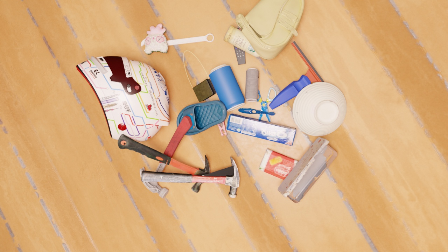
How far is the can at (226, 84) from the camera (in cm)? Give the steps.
Edge pixels: (217, 66), (236, 108)
Real size ≈ 15.2 cm
Size in the image = sqrt((236 - 217)^2 + (108 - 66)^2) = 46 px
Focal length ≈ 320 px
Distance = focal length * real size / size in the image = 320 * 15.2 / 46 = 105.7 cm
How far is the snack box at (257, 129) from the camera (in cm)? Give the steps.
Edge pixels: (227, 121), (295, 137)
Real size ≈ 23.1 cm
Size in the image = sqrt((295 - 227)^2 + (137 - 121)^2) = 70 px
Distance = focal length * real size / size in the image = 320 * 23.1 / 70 = 105.6 cm
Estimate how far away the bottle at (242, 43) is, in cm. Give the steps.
Edge pixels: (224, 36), (260, 55)
Real size ≈ 13.4 cm
Size in the image = sqrt((260 - 224)^2 + (55 - 36)^2) = 41 px
Distance = focal length * real size / size in the image = 320 * 13.4 / 41 = 104.6 cm
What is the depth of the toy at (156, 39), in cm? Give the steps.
Edge pixels: (160, 23), (160, 52)
Real size ≈ 10.1 cm
Size in the image = 52 - 23 = 29 px
Distance = focal length * real size / size in the image = 320 * 10.1 / 29 = 111.4 cm
